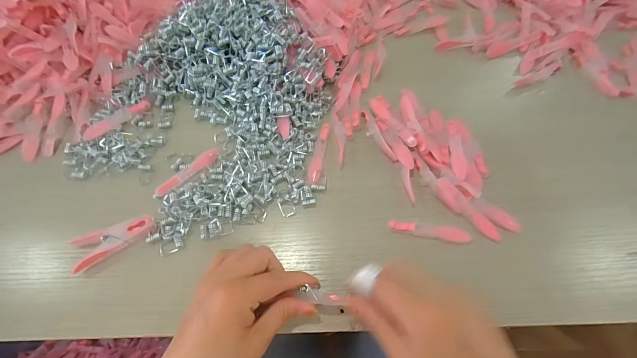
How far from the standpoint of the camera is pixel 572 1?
43.3cm

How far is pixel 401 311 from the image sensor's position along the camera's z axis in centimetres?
20.8

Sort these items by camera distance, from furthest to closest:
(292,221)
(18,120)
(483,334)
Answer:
(18,120)
(292,221)
(483,334)

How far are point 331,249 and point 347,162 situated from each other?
10.0cm

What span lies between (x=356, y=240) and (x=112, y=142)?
29.6cm

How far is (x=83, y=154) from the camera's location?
345mm

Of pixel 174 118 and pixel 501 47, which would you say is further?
pixel 501 47

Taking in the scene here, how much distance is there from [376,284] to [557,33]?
0.45 metres

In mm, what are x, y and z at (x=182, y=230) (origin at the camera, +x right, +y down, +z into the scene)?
(-135, 51, 307)

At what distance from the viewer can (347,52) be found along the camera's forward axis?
1.301 ft

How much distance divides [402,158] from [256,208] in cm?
16.3

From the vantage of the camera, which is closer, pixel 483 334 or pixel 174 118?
pixel 483 334

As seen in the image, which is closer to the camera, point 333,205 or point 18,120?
point 333,205

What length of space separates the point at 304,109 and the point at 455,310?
0.844 feet

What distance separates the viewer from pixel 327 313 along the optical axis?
0.898 feet

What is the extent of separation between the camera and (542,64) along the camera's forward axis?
0.41 metres

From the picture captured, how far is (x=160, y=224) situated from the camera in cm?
30.8

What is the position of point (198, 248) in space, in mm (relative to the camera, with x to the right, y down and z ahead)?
(-118, 68, 304)

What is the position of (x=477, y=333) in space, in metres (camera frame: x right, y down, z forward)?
(0.104, 0.102, 0.204)

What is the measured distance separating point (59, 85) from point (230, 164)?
23.9 centimetres

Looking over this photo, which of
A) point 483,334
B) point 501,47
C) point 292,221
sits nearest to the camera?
point 483,334

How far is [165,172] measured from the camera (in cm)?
34.2

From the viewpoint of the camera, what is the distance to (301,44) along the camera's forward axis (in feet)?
1.25
